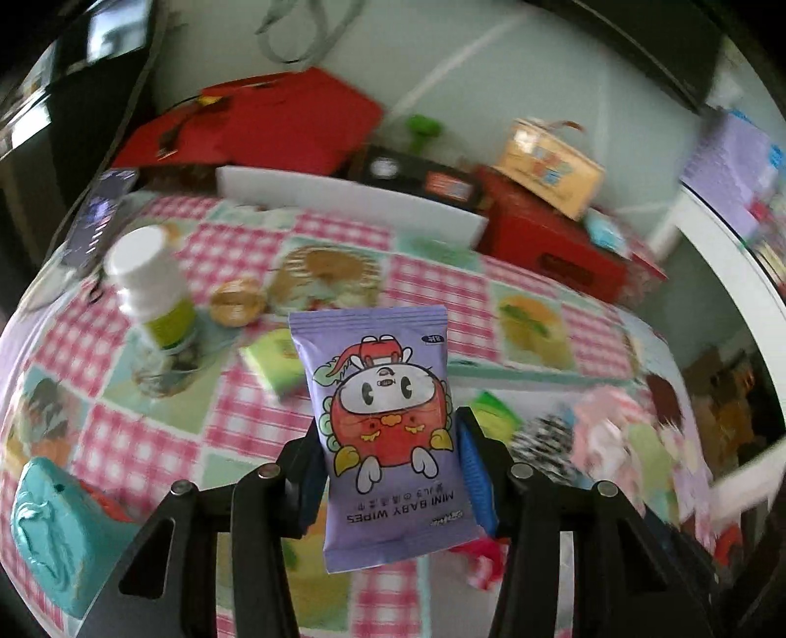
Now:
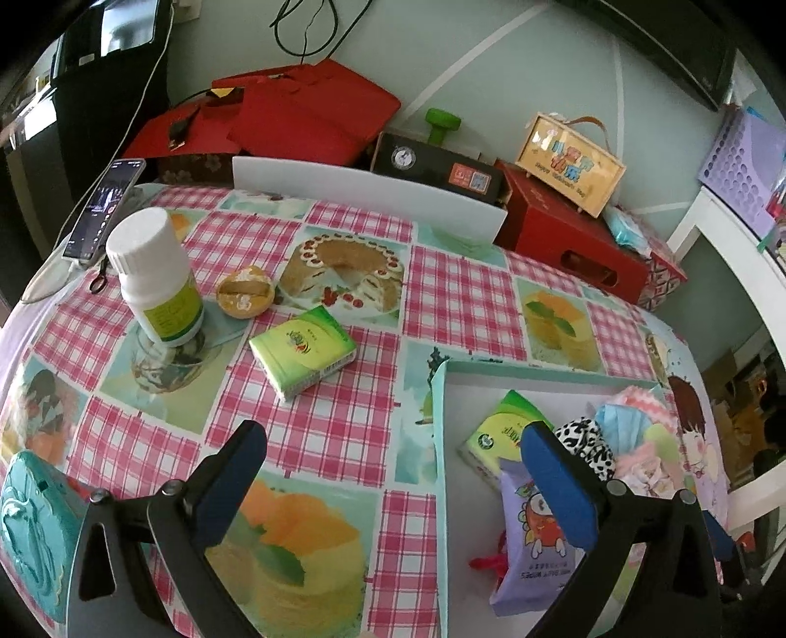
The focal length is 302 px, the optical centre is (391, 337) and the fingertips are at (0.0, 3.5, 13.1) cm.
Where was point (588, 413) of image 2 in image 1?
[560, 411]
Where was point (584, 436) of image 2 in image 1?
[552, 432]
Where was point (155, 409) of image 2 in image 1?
[157, 413]
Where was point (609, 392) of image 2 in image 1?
[582, 390]
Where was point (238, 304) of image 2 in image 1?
[231, 314]
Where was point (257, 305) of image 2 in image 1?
[248, 314]
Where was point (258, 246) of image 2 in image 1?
[246, 257]
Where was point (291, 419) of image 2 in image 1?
[282, 419]
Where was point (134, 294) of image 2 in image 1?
[135, 308]
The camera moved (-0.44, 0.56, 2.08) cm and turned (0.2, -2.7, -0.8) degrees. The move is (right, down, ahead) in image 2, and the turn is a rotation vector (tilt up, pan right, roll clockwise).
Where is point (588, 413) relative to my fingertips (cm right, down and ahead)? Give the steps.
Match in image 1: (560, 411)
Lens distortion: too large to triangulate
Estimated depth ≈ 24.2 cm
Right of the camera ≈ 19.1 cm
Down from the camera ≈ 7.4 cm
From the fingertips = (right, down, depth) − fingertips = (19.1, 7.4, 24.2) − (0.0, 3.5, 13.1) = (19.1, 3.9, 11.1) cm
Between the fingers? no
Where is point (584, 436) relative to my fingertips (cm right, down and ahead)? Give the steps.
Match in image 1: (552, 432)
Lens distortion: too large to triangulate
Estimated depth ≈ 17.2 cm
Right of the camera ≈ 13.5 cm
Down from the camera ≈ 6.9 cm
From the fingertips = (right, down, depth) − fingertips = (13.5, 6.9, 17.2) − (0.0, 3.5, 13.1) = (13.5, 3.4, 4.1) cm
Between the fingers? no
